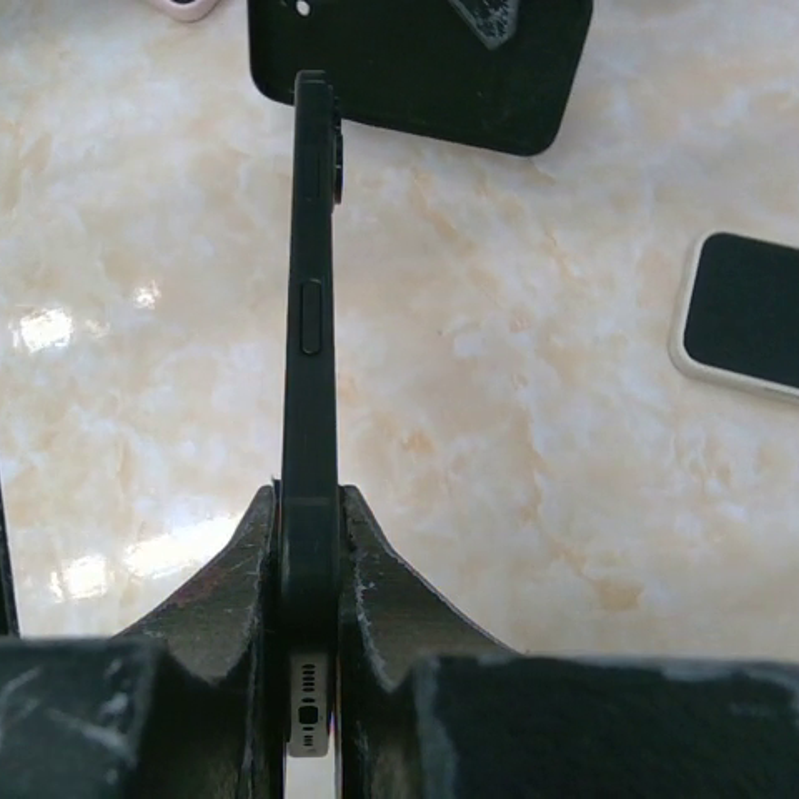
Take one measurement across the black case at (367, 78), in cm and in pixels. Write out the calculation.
Actual size ≈ 15.5 cm
Edge pixels: (252, 78), (571, 78)
Apparent size = 571 - 252 = 319 px
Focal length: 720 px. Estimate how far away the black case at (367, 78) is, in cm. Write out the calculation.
Depth = focal length · actual size / apparent size = 720 · 15.5 / 319 = 35.0 cm
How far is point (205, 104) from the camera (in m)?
0.403
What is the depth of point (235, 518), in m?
0.348
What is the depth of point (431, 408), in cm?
35.1
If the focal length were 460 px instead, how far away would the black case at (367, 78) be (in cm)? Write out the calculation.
Depth = focal length · actual size / apparent size = 460 · 15.5 / 319 = 22.4 cm
